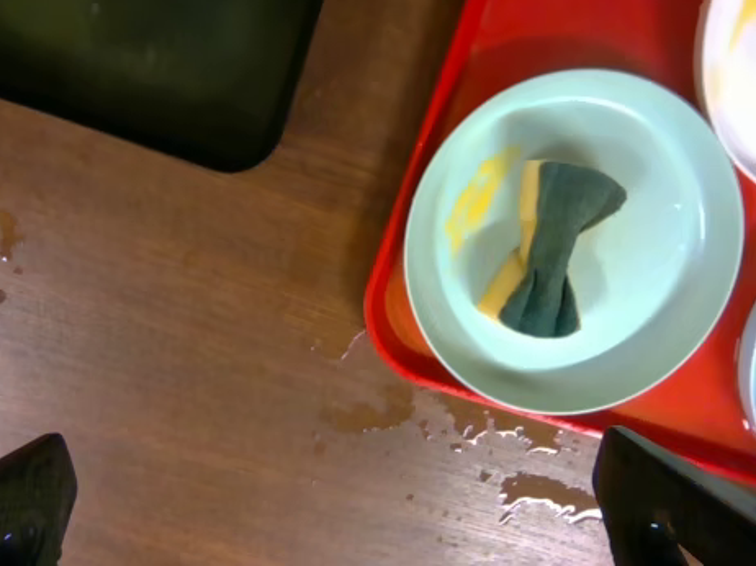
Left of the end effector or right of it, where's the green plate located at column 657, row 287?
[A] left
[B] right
B
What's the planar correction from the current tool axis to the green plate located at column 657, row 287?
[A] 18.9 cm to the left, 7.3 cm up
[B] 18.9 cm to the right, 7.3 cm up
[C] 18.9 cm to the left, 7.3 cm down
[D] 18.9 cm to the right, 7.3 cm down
D
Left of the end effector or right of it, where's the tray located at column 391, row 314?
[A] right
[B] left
A
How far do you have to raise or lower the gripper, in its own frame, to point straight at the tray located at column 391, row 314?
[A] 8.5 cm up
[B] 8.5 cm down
B
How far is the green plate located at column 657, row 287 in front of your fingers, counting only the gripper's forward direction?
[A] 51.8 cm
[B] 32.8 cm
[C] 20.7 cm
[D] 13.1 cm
C
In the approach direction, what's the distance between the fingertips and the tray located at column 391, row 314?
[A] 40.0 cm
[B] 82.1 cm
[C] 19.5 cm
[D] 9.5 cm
C
